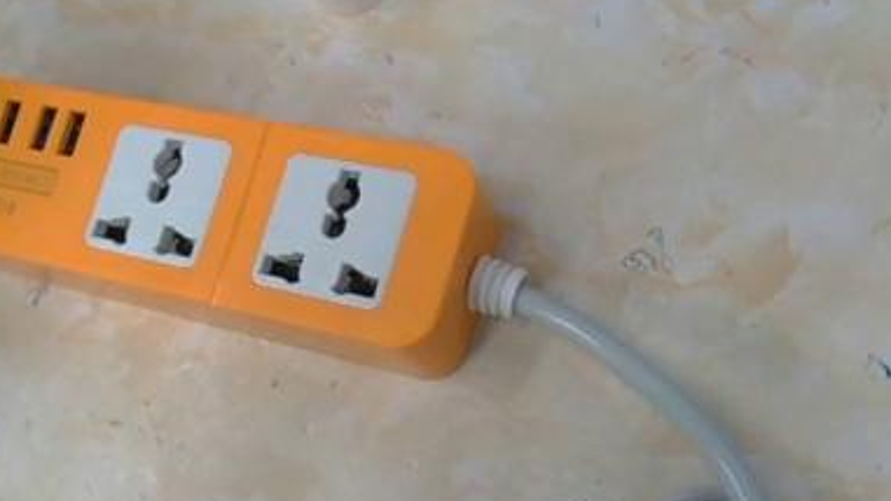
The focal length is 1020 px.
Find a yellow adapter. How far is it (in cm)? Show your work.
Location: (293, 232)
Opposite edges: (180, 315), (230, 115)
Size in the image = √((230 - 180)² + (315 - 115)²) = 206 px
True size ≈ 5.2 cm
Depth = focal length × true size / size in the image = 1020 × 5.2 / 206 = 25.7 cm
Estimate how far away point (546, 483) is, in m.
0.243
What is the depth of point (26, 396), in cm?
29.6
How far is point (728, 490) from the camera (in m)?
0.209
